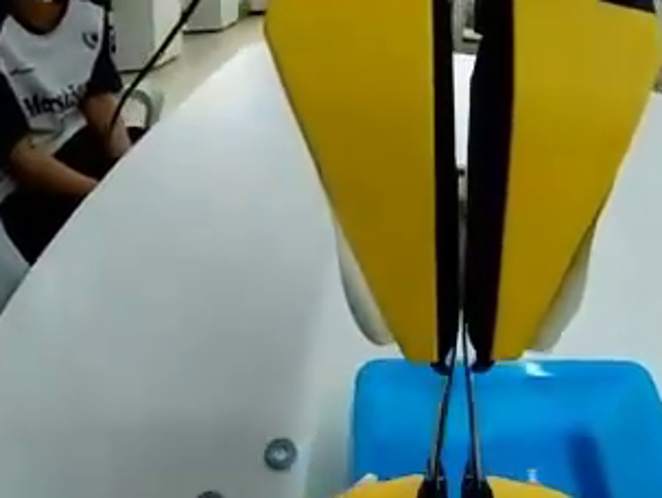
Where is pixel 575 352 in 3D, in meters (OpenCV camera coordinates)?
(0.135, 0.059, 0.228)

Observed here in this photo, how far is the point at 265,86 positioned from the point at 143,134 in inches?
21.30

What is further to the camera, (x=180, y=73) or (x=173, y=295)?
(x=180, y=73)

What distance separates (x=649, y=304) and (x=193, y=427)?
0.940ft

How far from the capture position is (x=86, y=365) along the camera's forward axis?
0.778 feet

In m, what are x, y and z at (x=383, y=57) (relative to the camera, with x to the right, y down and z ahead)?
(0.005, -0.022, 0.051)

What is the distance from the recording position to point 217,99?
531mm

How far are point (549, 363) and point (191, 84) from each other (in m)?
2.995

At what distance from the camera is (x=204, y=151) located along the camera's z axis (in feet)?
1.394

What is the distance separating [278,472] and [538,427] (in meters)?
0.120

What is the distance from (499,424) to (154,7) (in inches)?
136.71

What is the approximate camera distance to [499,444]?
0.612 ft

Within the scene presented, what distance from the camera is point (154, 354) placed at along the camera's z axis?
0.242 meters

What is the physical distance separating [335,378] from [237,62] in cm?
57.2

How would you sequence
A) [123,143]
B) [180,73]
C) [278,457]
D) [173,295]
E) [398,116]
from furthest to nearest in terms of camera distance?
[180,73] > [123,143] > [173,295] > [278,457] > [398,116]

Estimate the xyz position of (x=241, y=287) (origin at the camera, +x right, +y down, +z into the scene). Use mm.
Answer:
(-56, 23, 282)

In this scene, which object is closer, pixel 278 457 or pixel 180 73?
pixel 278 457

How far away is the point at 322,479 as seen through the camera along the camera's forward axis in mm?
185

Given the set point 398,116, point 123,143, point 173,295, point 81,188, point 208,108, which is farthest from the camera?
point 123,143

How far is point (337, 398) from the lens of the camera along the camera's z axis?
0.713 ft

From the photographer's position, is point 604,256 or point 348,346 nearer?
point 348,346

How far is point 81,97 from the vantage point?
748 mm

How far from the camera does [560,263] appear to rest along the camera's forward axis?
5.1 centimetres
